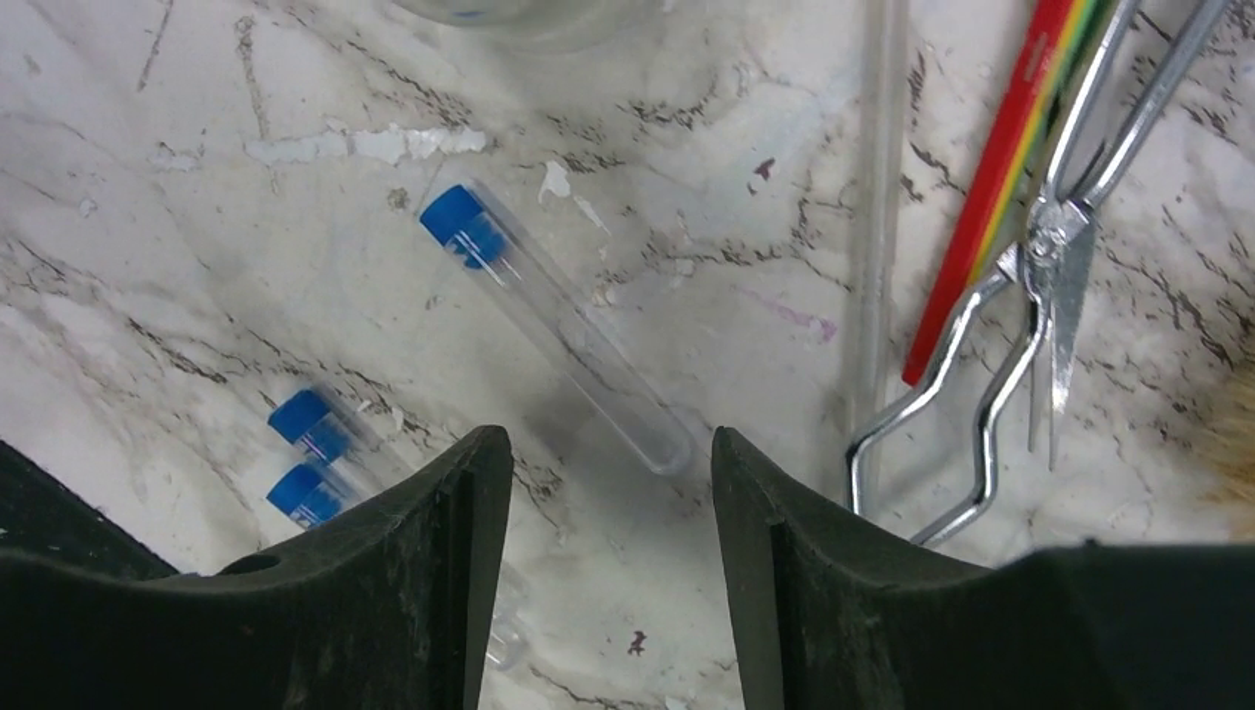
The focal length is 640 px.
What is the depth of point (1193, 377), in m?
0.141
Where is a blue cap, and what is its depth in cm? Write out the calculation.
Location: (450, 215)
Opposite edges: (437, 199), (495, 258)
Span in pixels = √((495 − 437)² + (258 − 199)²) = 83 px
True span ≈ 1.8 cm
Distance from the camera = focal length × true span / span in pixels = 640 × 1.8 / 83 = 13.9 cm
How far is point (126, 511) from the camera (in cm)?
19.6
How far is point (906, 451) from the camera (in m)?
0.155
